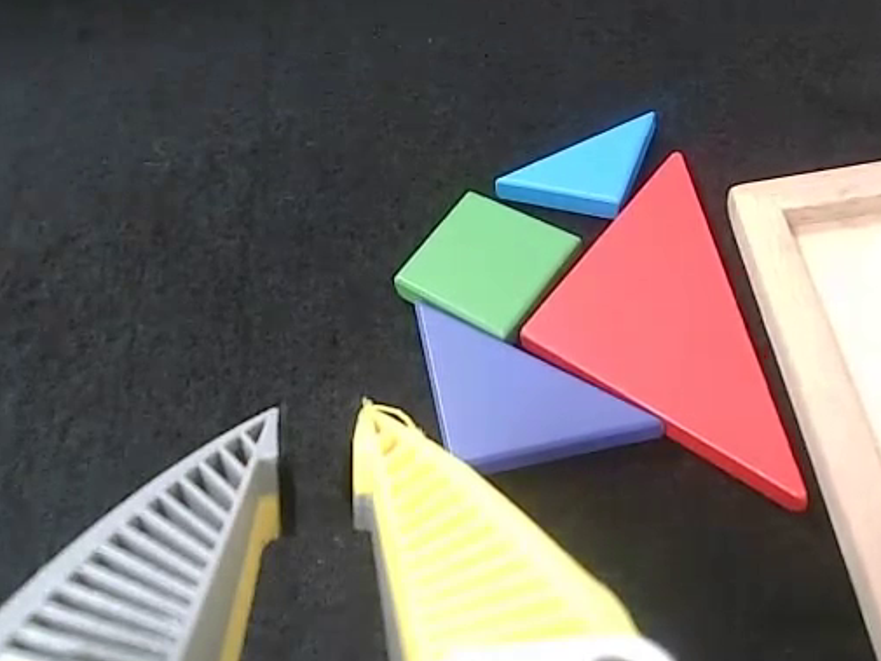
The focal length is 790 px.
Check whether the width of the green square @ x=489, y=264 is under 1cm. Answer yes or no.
No
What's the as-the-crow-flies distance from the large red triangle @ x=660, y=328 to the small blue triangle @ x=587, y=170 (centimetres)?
5.3cm
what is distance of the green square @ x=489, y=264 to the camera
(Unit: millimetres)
204mm
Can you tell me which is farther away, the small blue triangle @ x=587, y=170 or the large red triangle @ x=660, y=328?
The small blue triangle
